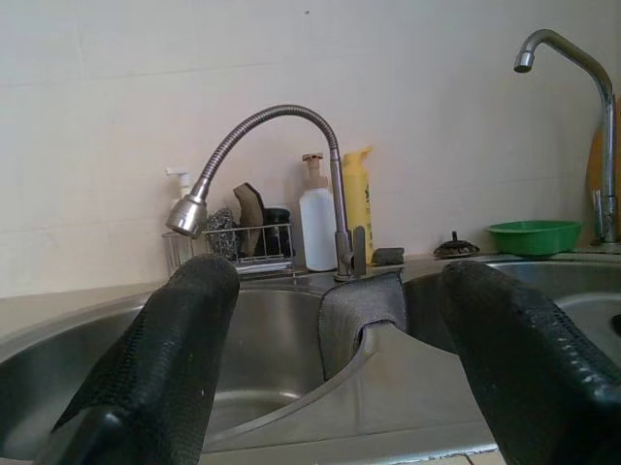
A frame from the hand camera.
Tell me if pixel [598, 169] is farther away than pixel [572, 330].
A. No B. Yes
B
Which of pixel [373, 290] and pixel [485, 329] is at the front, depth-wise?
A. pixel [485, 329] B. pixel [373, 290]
A
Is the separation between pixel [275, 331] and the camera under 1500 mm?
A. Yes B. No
A
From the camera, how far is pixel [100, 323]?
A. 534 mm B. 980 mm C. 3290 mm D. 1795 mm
A
